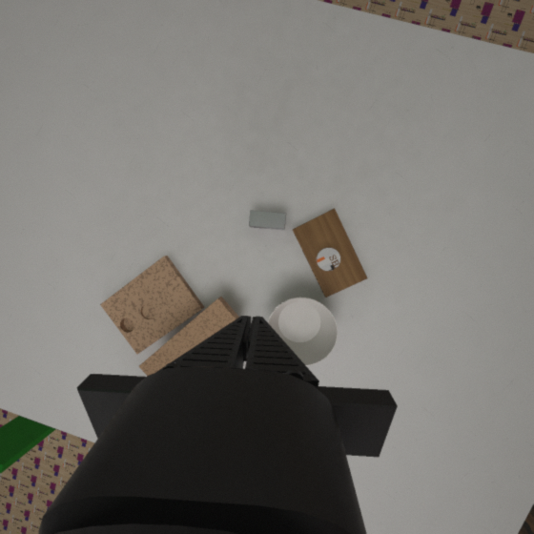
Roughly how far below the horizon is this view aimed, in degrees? 83
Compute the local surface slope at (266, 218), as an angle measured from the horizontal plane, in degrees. 0
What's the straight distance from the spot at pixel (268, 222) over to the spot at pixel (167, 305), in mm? 221
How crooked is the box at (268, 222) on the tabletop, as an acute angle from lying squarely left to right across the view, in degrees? 5
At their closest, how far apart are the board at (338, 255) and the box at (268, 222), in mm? 12
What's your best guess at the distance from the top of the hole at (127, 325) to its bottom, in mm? 9
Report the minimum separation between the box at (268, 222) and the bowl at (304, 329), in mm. 105
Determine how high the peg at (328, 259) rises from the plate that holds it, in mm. 7
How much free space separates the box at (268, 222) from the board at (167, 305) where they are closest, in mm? 146
